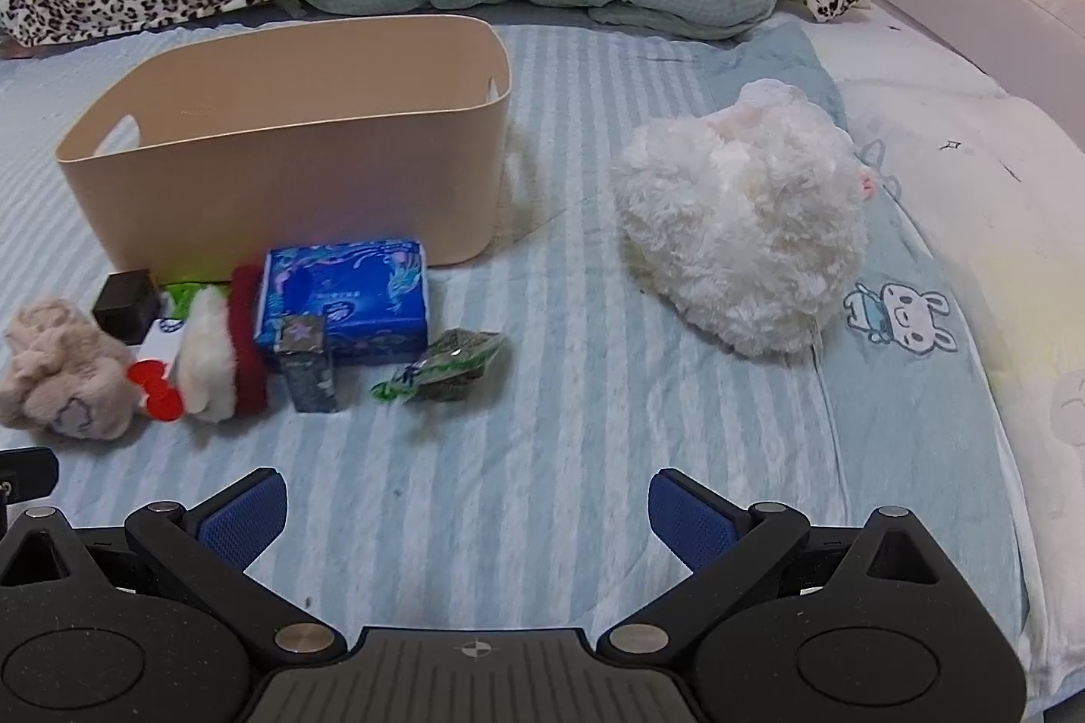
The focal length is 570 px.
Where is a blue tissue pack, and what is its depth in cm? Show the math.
Pixel: (366, 288)
Edges: (258, 302), (426, 302)
Span in the image = 426 - 258 = 168 px
True span ≈ 9.4 cm
Distance from the camera = focal length × true span / span in the image = 570 × 9.4 / 168 = 31.9 cm
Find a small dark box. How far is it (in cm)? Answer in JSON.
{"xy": [127, 305], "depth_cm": 30.6}
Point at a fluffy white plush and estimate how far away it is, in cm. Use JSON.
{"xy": [741, 206], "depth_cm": 28.7}
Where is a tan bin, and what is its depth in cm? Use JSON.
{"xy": [328, 131], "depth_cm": 27.4}
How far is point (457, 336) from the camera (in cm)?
28.7
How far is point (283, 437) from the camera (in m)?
0.287
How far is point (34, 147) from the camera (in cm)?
48.6
